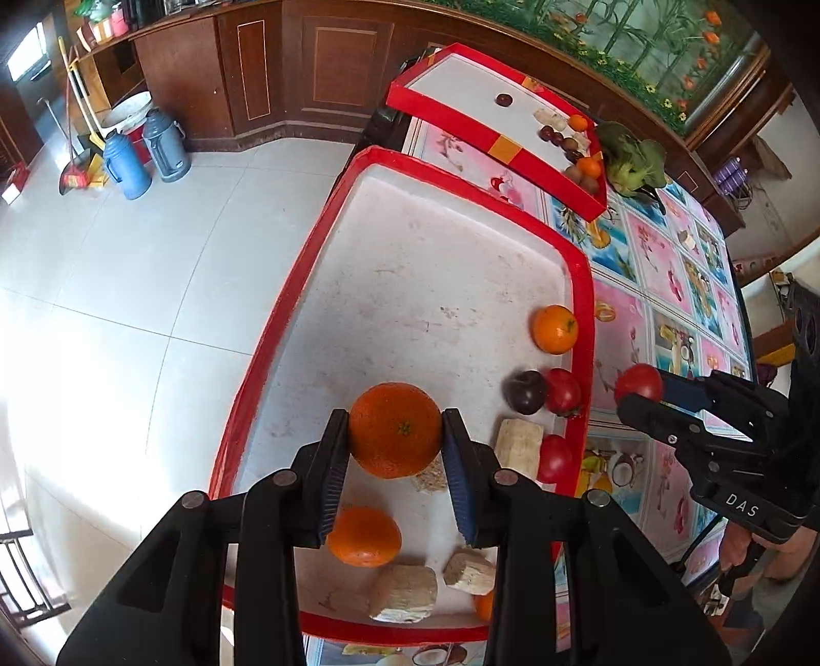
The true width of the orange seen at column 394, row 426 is 3.2 cm.
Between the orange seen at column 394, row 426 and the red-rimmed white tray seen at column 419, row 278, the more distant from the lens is the red-rimmed white tray.
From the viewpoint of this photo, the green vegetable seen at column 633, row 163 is 27.9 cm away.
